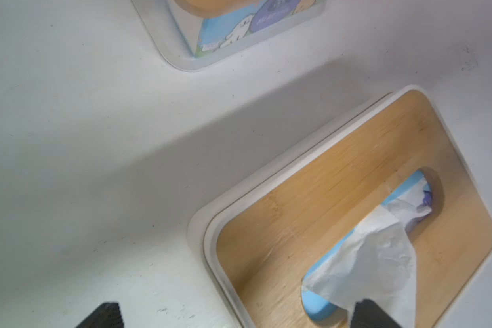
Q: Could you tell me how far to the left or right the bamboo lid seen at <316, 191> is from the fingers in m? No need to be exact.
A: 0.04 right
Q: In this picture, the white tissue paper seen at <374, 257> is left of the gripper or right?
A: right
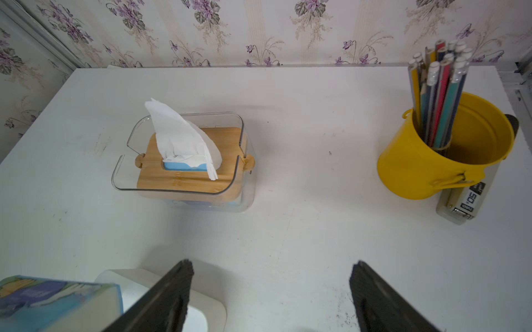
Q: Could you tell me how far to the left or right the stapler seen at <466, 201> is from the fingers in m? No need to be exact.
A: 0.26 right
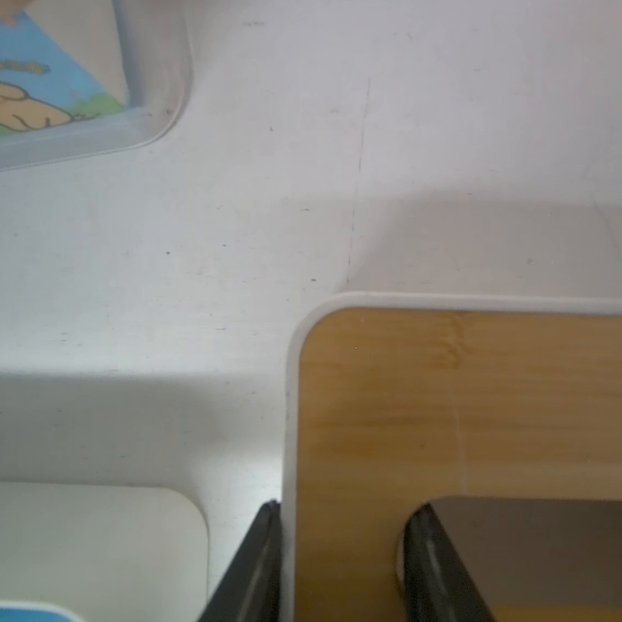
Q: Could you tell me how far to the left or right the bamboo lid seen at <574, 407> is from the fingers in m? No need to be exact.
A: 0.05 right
